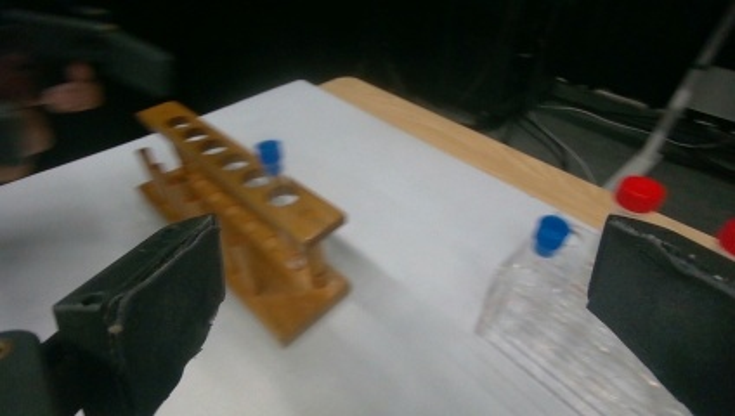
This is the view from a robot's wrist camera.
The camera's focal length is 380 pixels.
Does moving the wooden rack at x=252, y=229 to the image centre require decreasing its x-coordinate? Answer: no
In a horizontally flipped, selfie-style version of this photo, is the wooden rack at x=252, y=229 on the right or left? Answer: right
